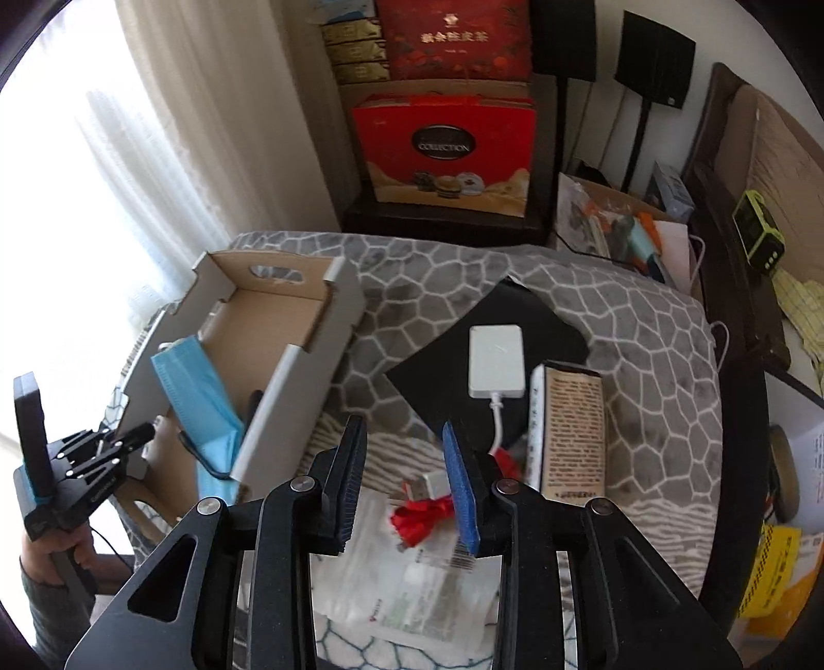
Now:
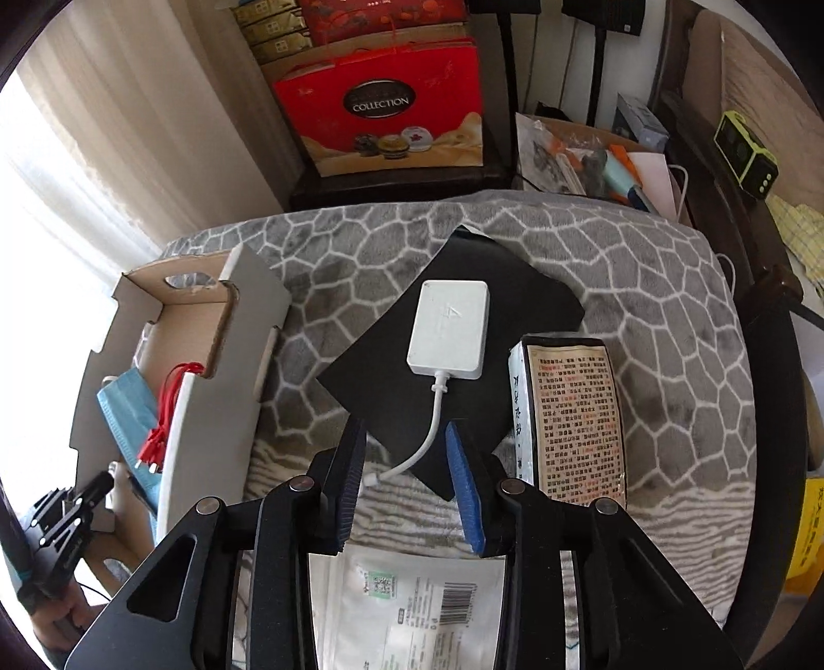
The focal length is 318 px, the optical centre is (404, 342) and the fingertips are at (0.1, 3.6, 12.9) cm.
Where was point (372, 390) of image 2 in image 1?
[426, 388]
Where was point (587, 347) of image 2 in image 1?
[588, 376]
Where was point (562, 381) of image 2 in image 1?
[567, 395]
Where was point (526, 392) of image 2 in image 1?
[542, 399]
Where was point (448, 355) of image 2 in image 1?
[499, 381]
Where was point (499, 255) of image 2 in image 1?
[531, 301]
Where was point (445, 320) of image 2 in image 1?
[495, 356]
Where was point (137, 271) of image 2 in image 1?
[223, 254]
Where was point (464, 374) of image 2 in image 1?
[510, 394]
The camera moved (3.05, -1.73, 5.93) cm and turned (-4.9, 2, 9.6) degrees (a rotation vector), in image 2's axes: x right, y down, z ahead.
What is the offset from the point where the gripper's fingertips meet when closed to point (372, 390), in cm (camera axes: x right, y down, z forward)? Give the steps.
Same point in image 1: (426, 388)
Lens distortion: small
Corrected for the turn = (426, 388) rotated by (4.9, -2, -9.6) degrees = (420, 357)
Shift in x = 420 - 372 = 48 px
Pixels from centre = 420 - 404 = 16 px
Depth = (focal length · move right - pixels from centre · move ahead) / shift = (318 · 3.05 - 16 · 5.93) / 48 = (969.9 - 94.88) / 48 = 875.02 / 48 = 18.2 cm
Right of the camera = (x - centre x) · depth / focal length = (372 - 404) · 18.2 / 318 = -1.8 cm
Down from the camera = (y - centre y) · depth / focal length = (390 - 342) · 18.2 / 318 = 2.7 cm
From the fingertips = (right, down, depth) - fingertips = (-1.8, 2.7, 18.2) - (0.1, 3.6, 12.9) = (-1.9, -0.9, 5.3) cm
Between the fingers? no
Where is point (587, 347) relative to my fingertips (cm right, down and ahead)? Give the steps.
Same point in image 1: (588, 376)
Lens distortion: significant, but it mostly cancels in the depth
Corrected for the turn = (588, 376) rotated by (4.9, -2, -9.6) degrees = (574, 319)
Shift in y = 319 - 347 = -28 px
Pixels from centre = 319 - 342 = -23 px
Depth = (focal length · move down - pixels from centre · move ahead) / shift = (318 · (-1.73) - (-23) · 5.93) / (-28) = (-550.14 - (-136.39)) / (-28) = -413.75 / (-28) = 14.8 cm
Right of the camera ≈ 9.7 cm
Down from the camera ≈ 0.3 cm
From the fingertips = (right, down, depth) - fingertips = (9.7, 0.3, 14.8) - (0.1, 3.6, 12.9) = (9.6, -3.3, 1.9) cm
Between the fingers? no
